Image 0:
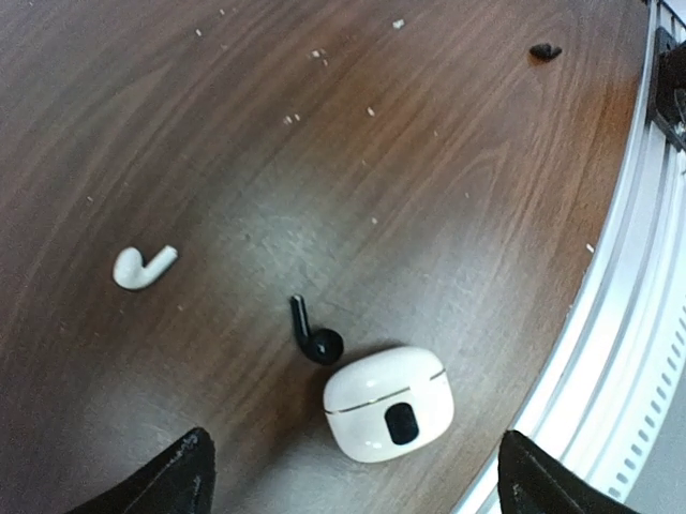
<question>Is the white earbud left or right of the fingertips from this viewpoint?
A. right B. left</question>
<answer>B.</answer>
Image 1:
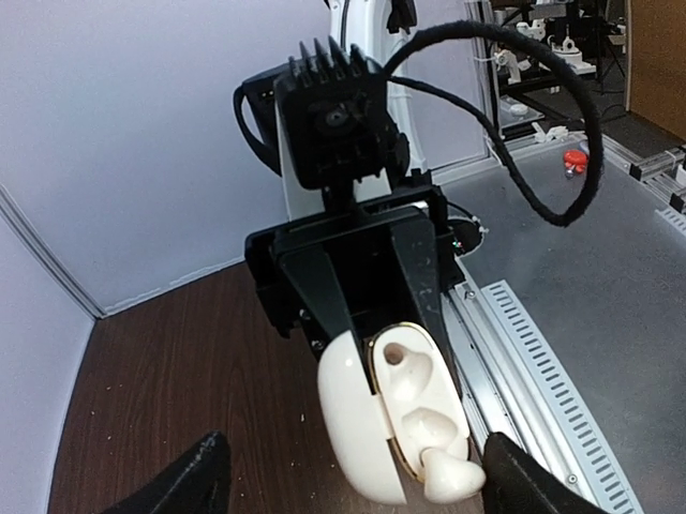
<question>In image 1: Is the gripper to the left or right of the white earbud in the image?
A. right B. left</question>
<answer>B.</answer>
